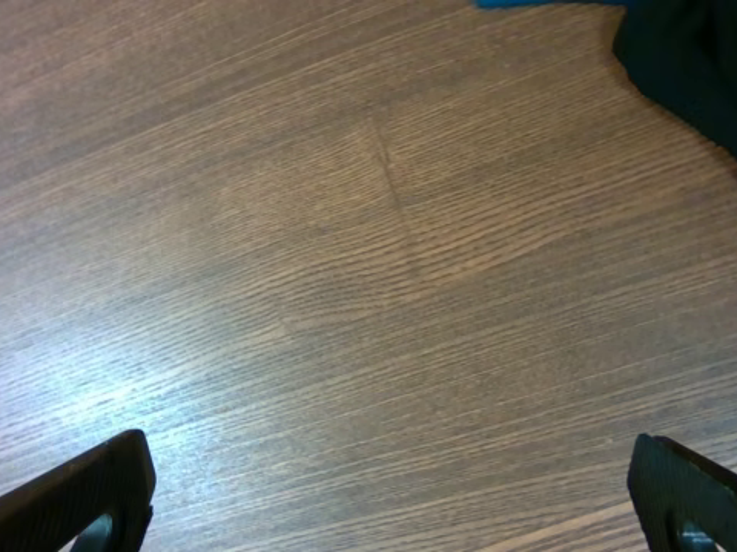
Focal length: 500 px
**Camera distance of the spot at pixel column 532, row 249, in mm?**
approximately 238 mm

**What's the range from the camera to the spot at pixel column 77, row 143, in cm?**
approximately 30.9 cm

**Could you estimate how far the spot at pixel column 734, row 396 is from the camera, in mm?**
approximately 207 mm

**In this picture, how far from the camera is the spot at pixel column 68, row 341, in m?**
approximately 0.286 m

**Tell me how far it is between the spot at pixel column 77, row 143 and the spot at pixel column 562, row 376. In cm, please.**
approximately 30.5 cm

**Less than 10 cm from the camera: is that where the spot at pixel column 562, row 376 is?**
no

